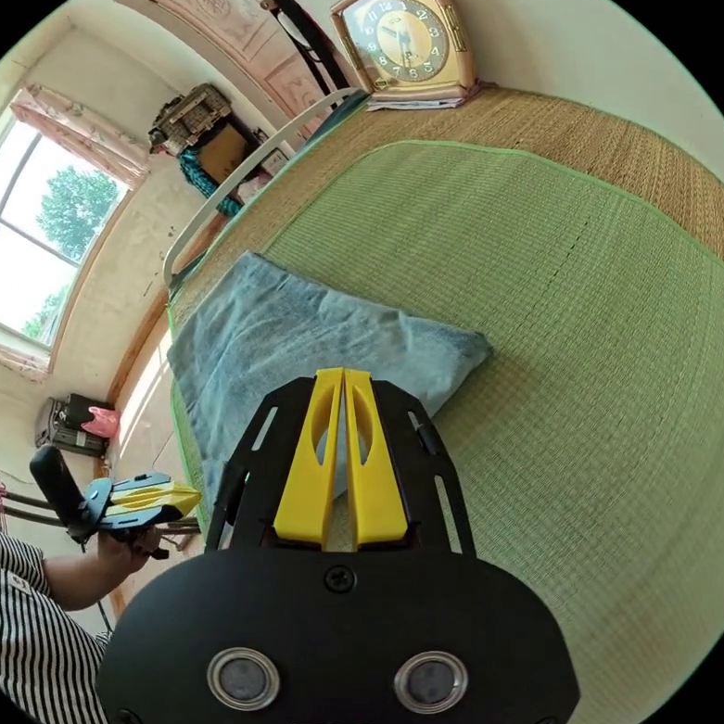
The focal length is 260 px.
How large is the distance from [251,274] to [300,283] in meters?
0.122

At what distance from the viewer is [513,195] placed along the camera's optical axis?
0.305 metres

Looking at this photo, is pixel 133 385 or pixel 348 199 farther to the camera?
pixel 133 385

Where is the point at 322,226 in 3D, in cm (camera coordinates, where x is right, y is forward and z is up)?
(-7.5, 47.8, 27.1)

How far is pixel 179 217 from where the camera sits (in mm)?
2283

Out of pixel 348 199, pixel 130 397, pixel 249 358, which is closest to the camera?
pixel 249 358

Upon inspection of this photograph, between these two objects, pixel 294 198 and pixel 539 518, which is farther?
pixel 294 198

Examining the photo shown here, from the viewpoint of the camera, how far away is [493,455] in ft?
0.722

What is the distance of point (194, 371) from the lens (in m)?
0.411

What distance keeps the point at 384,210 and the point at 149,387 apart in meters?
2.968

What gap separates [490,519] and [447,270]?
287 millimetres

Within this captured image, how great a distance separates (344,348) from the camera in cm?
30.3

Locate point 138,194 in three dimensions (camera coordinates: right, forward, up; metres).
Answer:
(-2.360, 1.814, 1.898)

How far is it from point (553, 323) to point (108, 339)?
166.44 inches

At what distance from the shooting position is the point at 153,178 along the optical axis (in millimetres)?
1816

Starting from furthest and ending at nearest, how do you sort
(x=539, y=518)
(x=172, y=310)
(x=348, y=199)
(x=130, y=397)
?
(x=130, y=397), (x=172, y=310), (x=348, y=199), (x=539, y=518)

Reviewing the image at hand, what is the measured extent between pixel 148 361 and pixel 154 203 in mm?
1859

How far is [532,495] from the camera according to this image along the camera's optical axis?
0.189 m

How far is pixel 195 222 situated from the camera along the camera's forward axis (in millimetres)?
680

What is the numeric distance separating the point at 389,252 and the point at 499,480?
0.328 metres

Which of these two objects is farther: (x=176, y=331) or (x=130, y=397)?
(x=130, y=397)

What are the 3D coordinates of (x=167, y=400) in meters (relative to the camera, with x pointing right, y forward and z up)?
(-1.680, 1.831, -0.314)

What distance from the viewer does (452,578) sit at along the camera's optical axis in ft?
0.139
